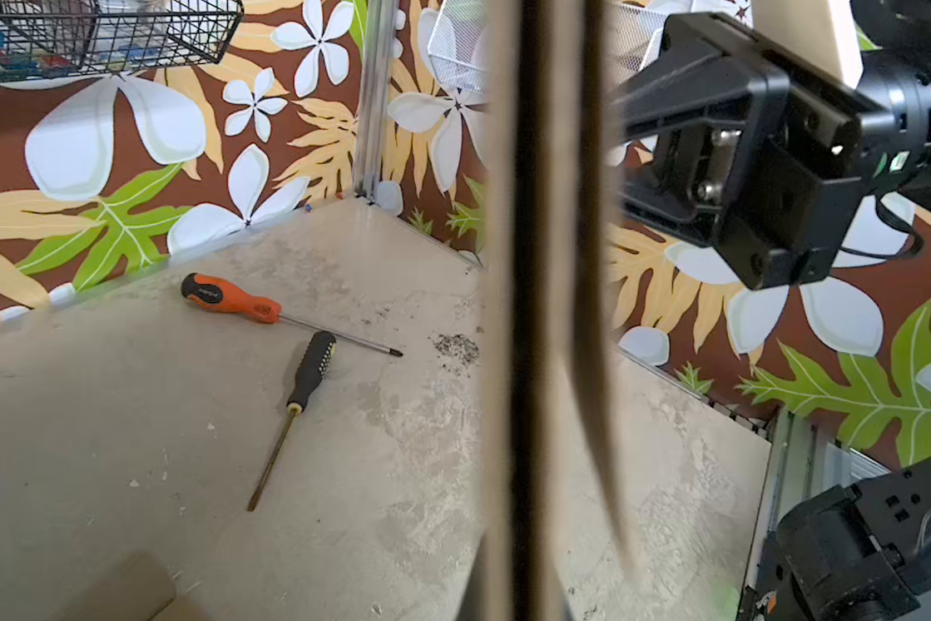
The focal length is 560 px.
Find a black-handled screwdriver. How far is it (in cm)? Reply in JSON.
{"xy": [320, 349], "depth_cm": 59.8}
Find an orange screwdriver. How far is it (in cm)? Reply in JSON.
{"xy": [210, 293], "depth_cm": 62.8}
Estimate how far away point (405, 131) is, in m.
0.935
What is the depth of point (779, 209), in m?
0.196
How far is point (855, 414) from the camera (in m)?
0.692
